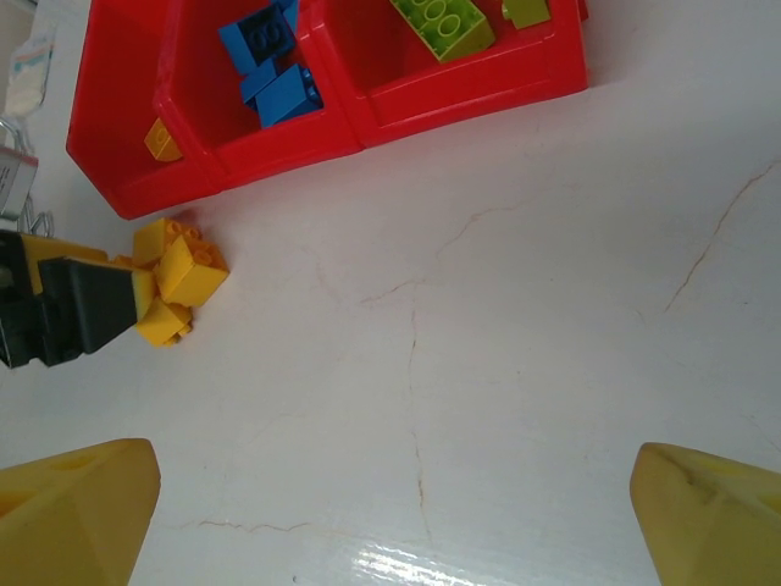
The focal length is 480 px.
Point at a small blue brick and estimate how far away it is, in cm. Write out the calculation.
Position in the image: (264, 73)
Edge pixels: (245, 102), (270, 60)
Size in pixels = sqrt((270 - 245)^2 + (102 - 60)^2) = 49 px
True size: about 3.4 cm
Depth = focal length * true size / size in pixels = 480 * 3.4 / 49 = 33.3 cm
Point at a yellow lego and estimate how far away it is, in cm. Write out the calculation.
Position in the image: (190, 271)
Edge pixels: (165, 301), (212, 245)
Size in pixels = sqrt((212 - 165)^2 + (301 - 245)^2) = 73 px
True size: about 5.3 cm
Depth = focal length * true size / size in pixels = 480 * 5.3 / 73 = 34.8 cm
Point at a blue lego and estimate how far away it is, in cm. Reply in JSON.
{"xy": [291, 97], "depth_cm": 30.4}
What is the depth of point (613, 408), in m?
0.207
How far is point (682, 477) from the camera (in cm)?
7.9
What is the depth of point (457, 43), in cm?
25.6
